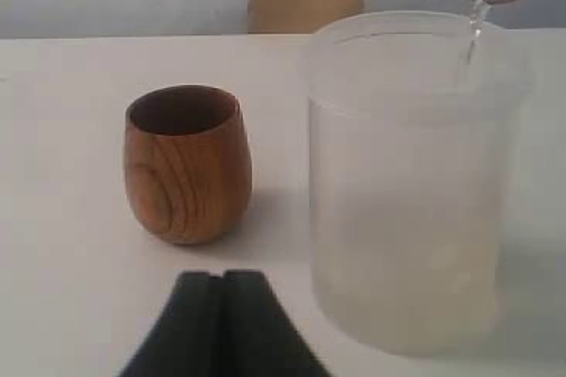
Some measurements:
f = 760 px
Need the frosted plastic cup at (x=415, y=118)'s length. Answer: 16.3 cm
nearer the camera? the frosted plastic cup at (x=415, y=118) or the wooden cup at (x=187, y=159) Answer: The frosted plastic cup
Is the wooden cup at (x=187, y=159) more than 5 cm wide, edge to edge? True or false? Answer: True
Quick check: width of the frosted plastic cup at (x=415, y=118)? Answer: 8.5 cm
